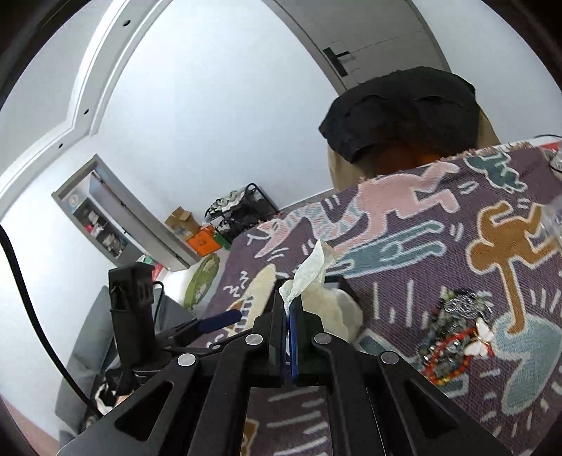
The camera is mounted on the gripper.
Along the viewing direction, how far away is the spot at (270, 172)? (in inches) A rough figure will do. 73 inches
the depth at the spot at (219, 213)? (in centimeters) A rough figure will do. 199 centimeters
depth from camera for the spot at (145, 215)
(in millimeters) 2374 millimeters
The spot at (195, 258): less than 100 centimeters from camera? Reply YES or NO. NO
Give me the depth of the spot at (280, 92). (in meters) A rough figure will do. 1.30 meters
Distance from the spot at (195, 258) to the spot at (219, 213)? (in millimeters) 1134 millimeters
